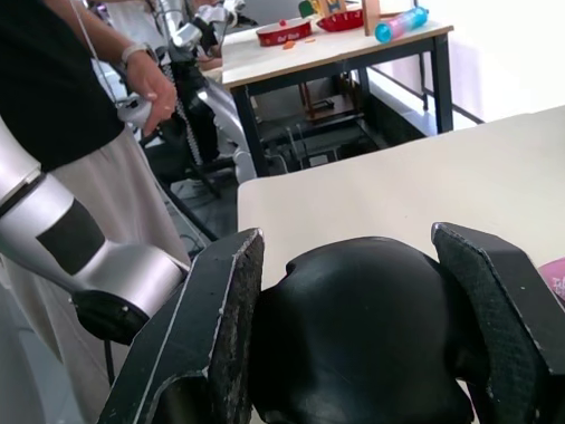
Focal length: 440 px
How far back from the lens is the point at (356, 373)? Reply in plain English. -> The depth is 6.8cm.
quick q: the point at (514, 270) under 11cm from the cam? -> yes
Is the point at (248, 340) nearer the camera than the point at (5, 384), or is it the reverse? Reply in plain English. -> The point at (248, 340), I think.
